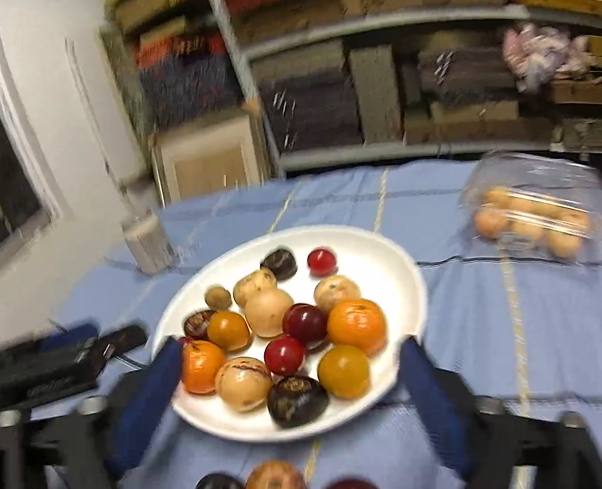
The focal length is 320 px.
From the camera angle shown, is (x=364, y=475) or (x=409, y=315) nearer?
(x=364, y=475)

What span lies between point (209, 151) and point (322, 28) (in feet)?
2.354

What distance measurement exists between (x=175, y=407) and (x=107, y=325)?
249 mm

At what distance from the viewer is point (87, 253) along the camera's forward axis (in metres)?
1.244

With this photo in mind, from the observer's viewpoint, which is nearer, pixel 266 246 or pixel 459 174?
pixel 266 246

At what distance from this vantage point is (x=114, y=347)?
0.167 meters

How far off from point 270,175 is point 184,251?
929mm

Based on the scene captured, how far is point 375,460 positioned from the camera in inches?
7.09

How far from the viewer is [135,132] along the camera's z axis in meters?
1.440

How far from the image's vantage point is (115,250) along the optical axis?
573 mm

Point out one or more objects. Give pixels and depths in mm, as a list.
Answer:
- blue cloth (558,357): 188 mm

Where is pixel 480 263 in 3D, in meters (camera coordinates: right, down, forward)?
(0.191, 0.019, 0.304)

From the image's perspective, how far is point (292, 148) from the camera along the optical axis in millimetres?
1376

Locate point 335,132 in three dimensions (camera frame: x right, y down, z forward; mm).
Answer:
(147, -468, 1283)

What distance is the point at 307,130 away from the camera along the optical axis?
131.2cm

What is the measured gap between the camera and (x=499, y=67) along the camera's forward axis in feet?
2.906

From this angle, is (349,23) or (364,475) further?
(349,23)

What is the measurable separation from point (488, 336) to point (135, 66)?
6.082 feet
